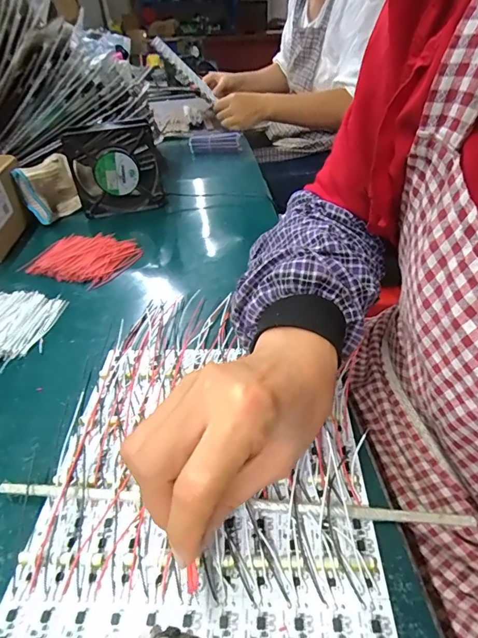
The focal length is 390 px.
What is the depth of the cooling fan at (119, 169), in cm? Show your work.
Opposite edges: (72, 176), (164, 162)
Physical span ≈ 13.4 cm
Apparent span = √((164 - 72)² + (176 - 162)²) = 93 px
Depth = focal length × physical span / apparent span = 390 × 13.4 / 93 = 56.2 cm
